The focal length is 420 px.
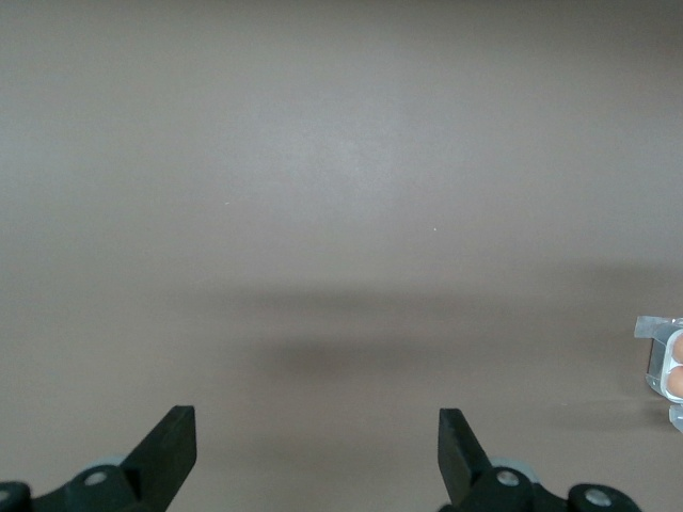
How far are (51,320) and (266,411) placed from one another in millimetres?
316

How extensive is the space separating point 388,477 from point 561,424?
0.255 m

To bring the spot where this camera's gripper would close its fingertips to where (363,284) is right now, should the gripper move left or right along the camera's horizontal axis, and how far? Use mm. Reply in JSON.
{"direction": "right", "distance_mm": 35}

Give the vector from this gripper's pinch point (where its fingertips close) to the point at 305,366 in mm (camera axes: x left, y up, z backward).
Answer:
(43, -82, -401)

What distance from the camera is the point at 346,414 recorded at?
22.60 inches

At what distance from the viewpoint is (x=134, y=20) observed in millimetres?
510

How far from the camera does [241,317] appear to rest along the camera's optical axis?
1.826 feet

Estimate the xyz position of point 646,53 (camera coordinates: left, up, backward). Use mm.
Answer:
(-380, 261, -518)

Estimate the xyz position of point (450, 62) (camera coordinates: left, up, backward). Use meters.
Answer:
(-0.134, 0.250, -0.518)

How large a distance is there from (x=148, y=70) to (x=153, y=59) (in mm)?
15

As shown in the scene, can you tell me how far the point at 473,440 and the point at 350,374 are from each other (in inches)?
17.94

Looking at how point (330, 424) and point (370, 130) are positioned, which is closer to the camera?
point (370, 130)

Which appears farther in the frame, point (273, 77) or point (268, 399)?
point (268, 399)

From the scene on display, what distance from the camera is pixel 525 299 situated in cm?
55.6

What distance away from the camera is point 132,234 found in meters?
0.543

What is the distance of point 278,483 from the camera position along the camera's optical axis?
586mm

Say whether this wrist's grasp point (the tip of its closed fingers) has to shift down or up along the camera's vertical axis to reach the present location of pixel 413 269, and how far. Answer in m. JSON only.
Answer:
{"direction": "up", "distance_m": 0.051}

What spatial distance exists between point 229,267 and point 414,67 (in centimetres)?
34.9

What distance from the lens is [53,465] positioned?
0.581 m

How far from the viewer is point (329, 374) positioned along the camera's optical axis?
56.7 cm

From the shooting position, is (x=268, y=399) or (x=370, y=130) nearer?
(x=370, y=130)

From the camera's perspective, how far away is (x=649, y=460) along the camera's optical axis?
584mm

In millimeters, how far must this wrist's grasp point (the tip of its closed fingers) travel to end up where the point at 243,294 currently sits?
409

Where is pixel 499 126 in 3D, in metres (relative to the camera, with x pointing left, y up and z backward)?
(-0.199, 0.172, -0.528)

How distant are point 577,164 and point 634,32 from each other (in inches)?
6.80
